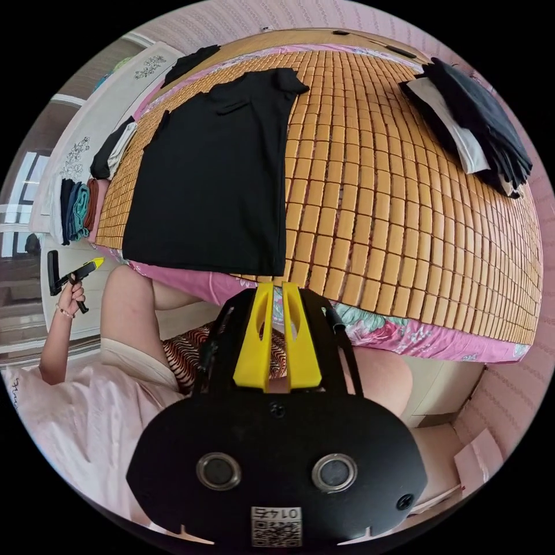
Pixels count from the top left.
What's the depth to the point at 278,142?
19.7 cm from the camera.
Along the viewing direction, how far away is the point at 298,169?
19.8 cm.
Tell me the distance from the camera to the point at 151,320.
Looks like 35.9 cm.
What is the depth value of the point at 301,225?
Its depth is about 20.2 cm.
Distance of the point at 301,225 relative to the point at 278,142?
Roughly 14.6 cm in a straight line.
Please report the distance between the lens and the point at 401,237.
Somewhere near 16.7 cm.
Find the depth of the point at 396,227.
Looks like 16.7 cm.
